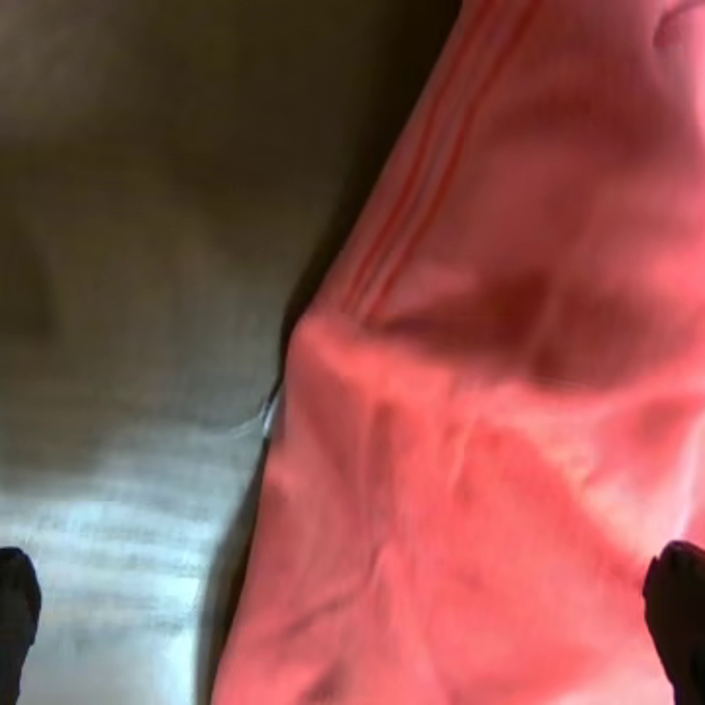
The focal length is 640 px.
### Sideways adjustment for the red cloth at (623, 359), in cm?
right: 6.1 cm

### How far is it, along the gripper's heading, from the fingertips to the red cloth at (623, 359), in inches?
about 2.0 in

